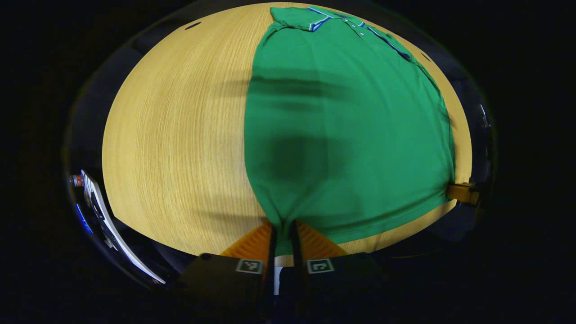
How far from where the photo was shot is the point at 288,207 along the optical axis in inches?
6.01

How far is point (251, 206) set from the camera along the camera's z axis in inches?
6.21

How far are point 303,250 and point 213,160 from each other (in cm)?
13.9

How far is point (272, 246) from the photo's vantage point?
100 millimetres

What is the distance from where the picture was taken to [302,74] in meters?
0.138

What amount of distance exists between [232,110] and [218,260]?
0.525 feet

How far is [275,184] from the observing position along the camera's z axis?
15.1cm

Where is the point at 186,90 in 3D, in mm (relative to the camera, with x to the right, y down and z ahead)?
(-141, -118, 136)

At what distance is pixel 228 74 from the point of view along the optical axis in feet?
0.451

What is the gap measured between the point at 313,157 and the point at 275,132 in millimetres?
50

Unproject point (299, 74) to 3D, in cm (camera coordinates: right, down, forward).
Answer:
(1.4, -12.0, 13.8)

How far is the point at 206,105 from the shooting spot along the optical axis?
14.1 centimetres

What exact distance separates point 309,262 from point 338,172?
0.112m

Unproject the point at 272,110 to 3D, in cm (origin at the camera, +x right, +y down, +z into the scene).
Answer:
(-1.6, -6.6, 14.3)

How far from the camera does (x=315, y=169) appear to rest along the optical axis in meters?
0.151

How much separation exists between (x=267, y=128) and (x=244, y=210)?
109 millimetres

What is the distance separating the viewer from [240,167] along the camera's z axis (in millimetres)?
151

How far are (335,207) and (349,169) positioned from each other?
0.176 ft
